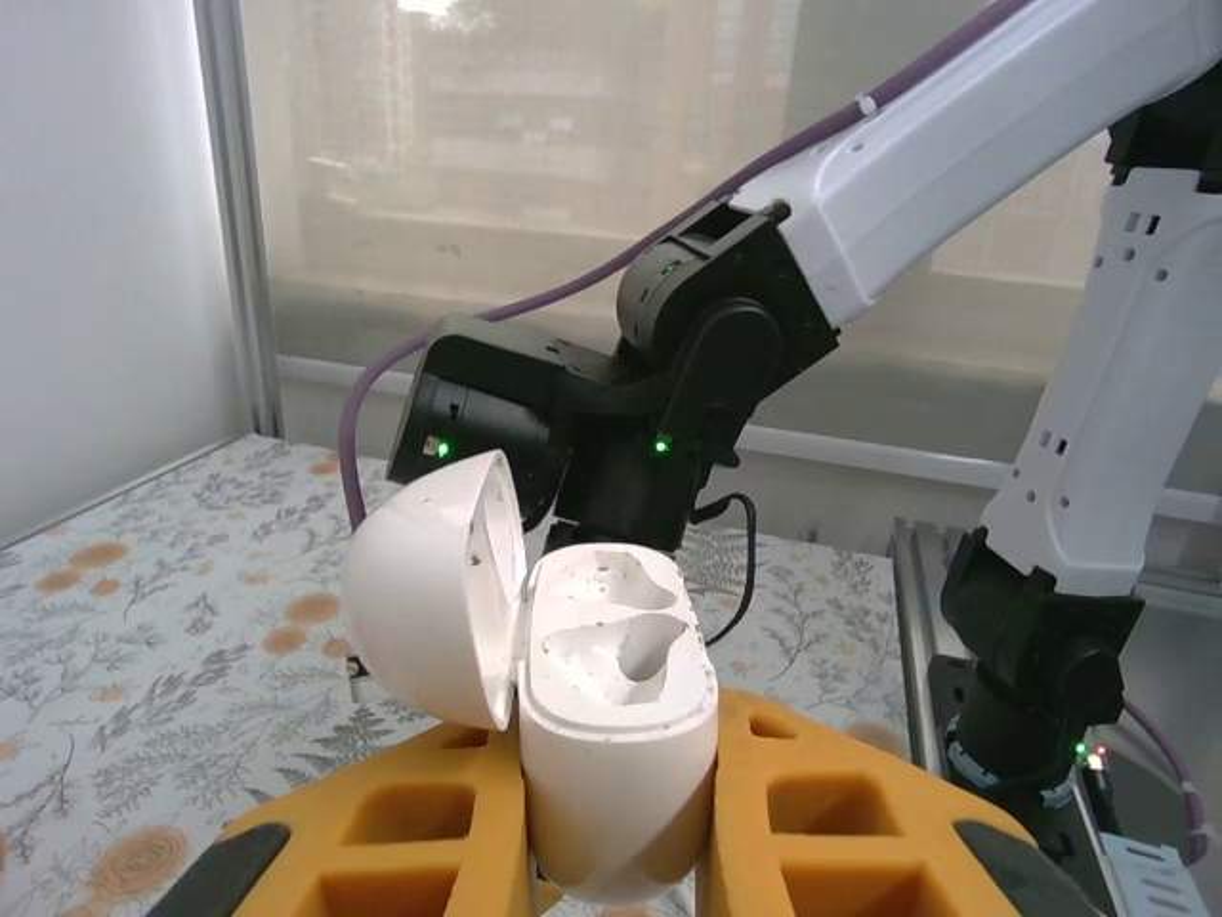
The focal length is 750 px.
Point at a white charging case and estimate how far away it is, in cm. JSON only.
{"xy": [608, 734], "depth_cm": 6.8}
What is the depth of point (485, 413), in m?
0.273
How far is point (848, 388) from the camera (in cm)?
76.8
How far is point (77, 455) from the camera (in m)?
0.718
